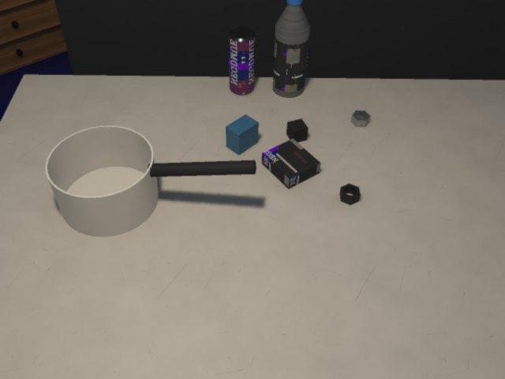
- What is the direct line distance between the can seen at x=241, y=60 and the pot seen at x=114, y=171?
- Around 0.338 meters, point to point.
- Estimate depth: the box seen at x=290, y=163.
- 0.988 meters or so.
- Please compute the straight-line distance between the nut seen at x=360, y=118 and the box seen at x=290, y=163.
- I get 0.205 meters.
